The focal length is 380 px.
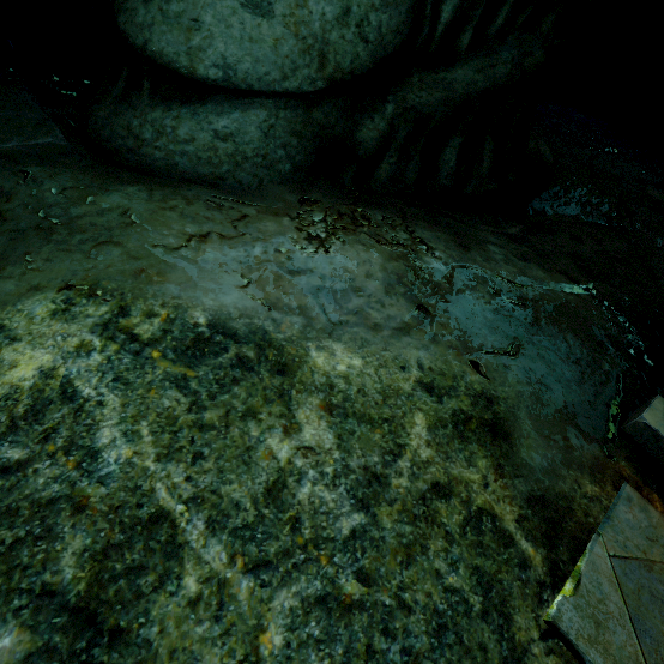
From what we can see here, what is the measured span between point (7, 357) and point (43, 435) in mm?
546

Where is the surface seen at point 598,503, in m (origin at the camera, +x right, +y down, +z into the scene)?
(1.56, 1.01, 2.31)

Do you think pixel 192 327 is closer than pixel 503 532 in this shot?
No

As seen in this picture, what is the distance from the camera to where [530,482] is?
2282mm

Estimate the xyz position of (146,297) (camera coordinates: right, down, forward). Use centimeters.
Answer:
(-118, -22, 239)

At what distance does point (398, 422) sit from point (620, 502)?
1397 millimetres

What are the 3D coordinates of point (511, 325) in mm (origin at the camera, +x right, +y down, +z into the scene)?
(1433, -51, 3149)

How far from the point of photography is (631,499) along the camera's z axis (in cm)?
238

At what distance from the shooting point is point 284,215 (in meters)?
3.25

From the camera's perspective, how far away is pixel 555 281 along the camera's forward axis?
379 centimetres

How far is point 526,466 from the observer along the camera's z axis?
7.68 ft

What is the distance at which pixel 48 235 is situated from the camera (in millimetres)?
2605

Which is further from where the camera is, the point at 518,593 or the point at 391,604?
the point at 518,593

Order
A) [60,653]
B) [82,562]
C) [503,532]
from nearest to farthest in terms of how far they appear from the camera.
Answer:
1. [60,653]
2. [82,562]
3. [503,532]

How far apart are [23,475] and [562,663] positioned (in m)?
2.56

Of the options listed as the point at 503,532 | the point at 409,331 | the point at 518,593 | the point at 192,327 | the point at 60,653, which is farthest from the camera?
the point at 409,331

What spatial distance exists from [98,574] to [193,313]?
55.9 inches

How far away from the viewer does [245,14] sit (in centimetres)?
280

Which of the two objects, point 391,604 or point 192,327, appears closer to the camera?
point 391,604

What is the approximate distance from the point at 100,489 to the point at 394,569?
1.40 metres

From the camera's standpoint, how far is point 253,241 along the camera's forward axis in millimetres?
2887

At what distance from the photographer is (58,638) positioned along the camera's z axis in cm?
136

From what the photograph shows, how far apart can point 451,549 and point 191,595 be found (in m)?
1.23
